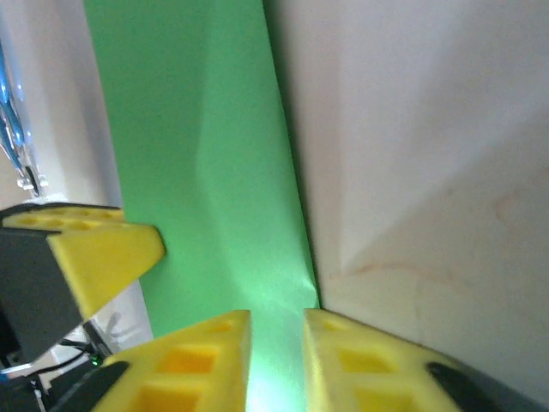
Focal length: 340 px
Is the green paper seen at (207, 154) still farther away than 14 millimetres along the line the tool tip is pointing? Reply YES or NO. YES.
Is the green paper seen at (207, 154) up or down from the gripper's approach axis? Up.
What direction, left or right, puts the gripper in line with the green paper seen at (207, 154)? left
